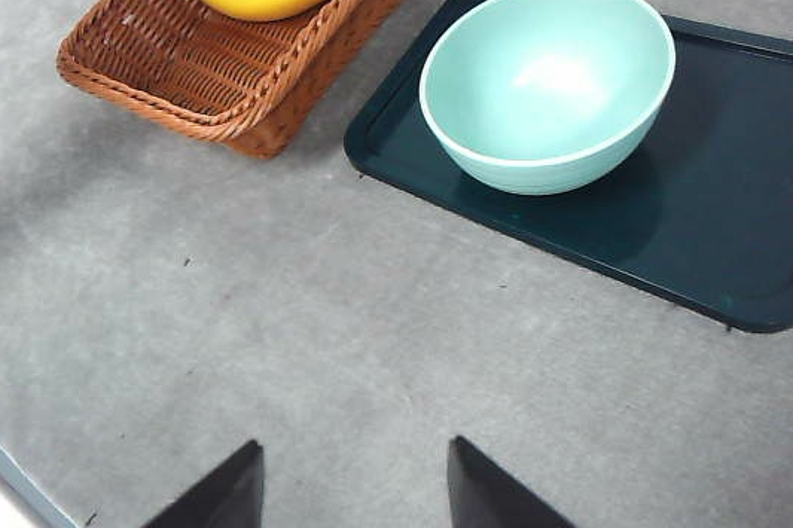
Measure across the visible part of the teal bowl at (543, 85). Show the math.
Real size ≈ 12.0 cm
Opposite edges: (446, 153), (657, 12)
Size in the image = √((657 - 446)² + (153 - 12)²) = 254 px
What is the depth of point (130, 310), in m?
0.419
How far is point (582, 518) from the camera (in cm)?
28.7
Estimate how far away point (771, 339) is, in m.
0.297
